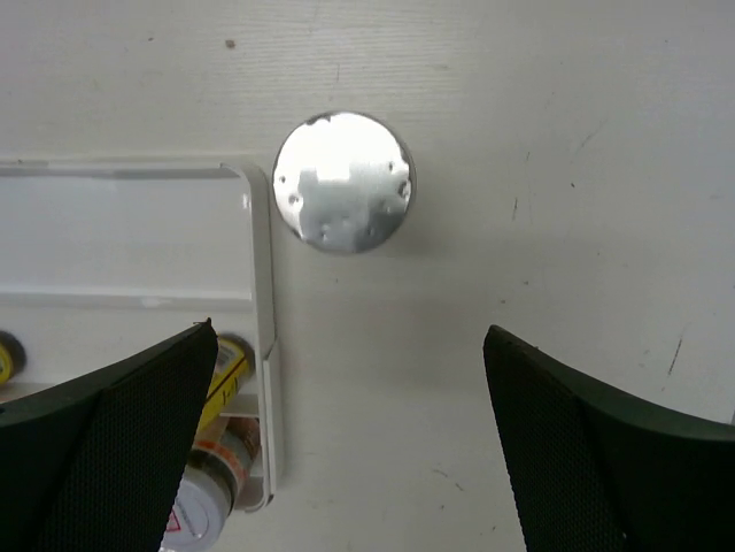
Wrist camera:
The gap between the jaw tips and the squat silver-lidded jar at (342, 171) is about 0.067 meters.
